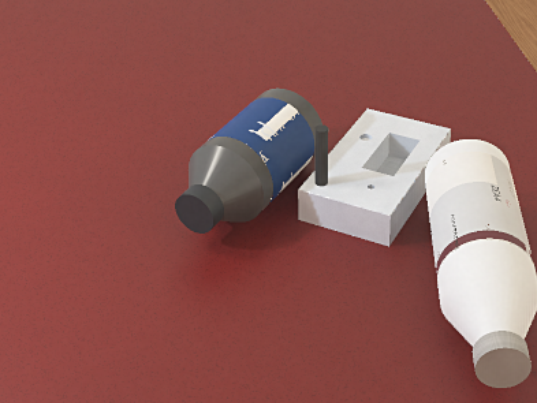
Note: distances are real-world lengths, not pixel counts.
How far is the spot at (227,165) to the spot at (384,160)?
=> 14.2 cm
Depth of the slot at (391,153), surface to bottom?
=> 2.0 cm
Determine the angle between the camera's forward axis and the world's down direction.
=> 54°
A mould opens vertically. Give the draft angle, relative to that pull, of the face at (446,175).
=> 49°
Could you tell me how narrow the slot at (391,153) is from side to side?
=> 2.4 cm
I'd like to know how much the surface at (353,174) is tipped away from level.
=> 0°
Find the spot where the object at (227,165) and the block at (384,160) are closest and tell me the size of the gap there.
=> 1.0 cm
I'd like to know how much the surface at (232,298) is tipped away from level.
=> 0°
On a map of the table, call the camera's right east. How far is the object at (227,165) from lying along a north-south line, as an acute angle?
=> 32°
